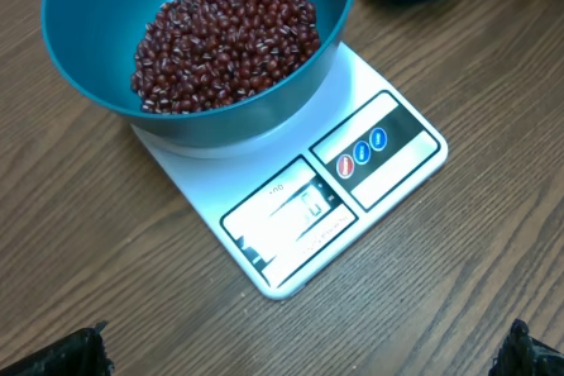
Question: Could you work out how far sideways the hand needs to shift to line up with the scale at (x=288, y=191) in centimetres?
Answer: For the scale at (x=288, y=191): 1.2 cm to the left.

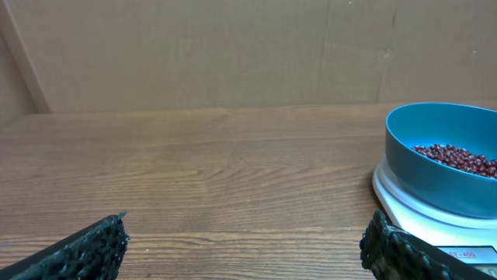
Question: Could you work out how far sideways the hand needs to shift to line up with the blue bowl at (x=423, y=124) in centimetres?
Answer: For the blue bowl at (x=423, y=124): 24.3 cm to the right.

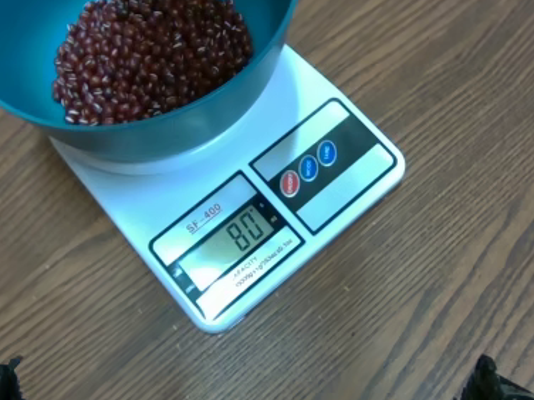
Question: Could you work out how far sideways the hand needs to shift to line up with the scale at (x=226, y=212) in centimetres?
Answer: For the scale at (x=226, y=212): 1.2 cm to the left.

